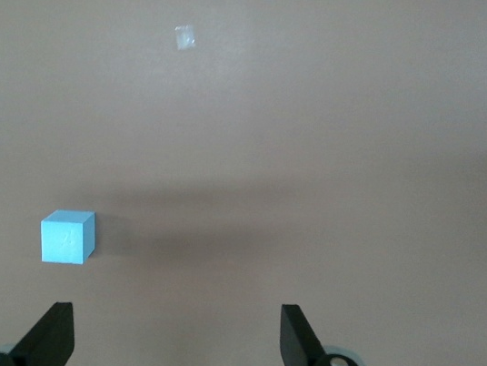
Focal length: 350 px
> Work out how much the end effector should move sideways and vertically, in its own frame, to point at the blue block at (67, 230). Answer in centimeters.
The in-plane displacement from the gripper axis to the blue block at (67, 230) amounts to 18.0 centimeters to the left and 4.3 centimeters down.
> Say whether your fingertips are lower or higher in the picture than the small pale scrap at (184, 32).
In the picture, the fingertips appear lower than the small pale scrap at (184, 32).
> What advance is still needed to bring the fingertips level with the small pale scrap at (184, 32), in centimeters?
35.2 centimeters.
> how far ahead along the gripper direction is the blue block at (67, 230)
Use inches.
That'd be 13.2 inches.
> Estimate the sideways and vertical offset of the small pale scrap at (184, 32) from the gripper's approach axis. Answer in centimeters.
It's 1.3 centimeters to the left and 23.7 centimeters up in the gripper's frame.
